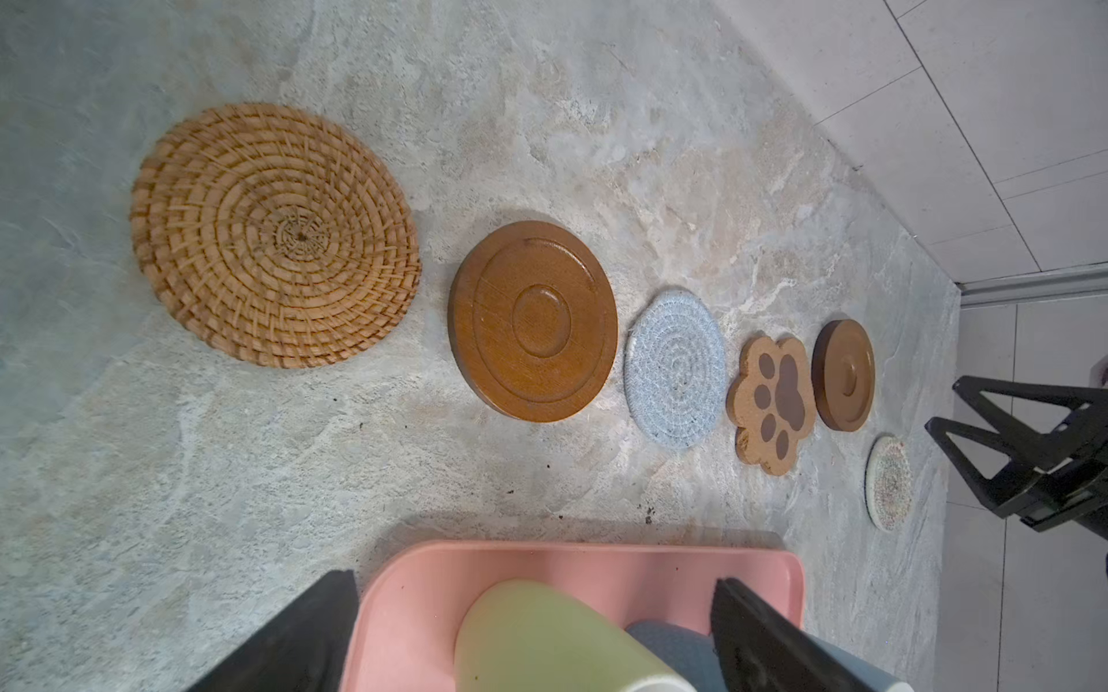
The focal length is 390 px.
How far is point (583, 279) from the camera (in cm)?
24.4
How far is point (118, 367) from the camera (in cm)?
14.7
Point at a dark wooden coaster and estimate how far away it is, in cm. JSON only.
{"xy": [532, 323], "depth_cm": 22.9}
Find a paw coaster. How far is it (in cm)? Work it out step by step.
Position in the image: (771, 402)
Opposite edges: (760, 336), (781, 474)
Size in the image = sqrt((781 - 760)^2 + (474 - 336)^2) = 140 px
Physical size ≈ 12.0 cm
Distance = focal length * physical size / size in the image = 390 * 12.0 / 140 = 33.4 cm
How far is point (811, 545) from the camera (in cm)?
38.8
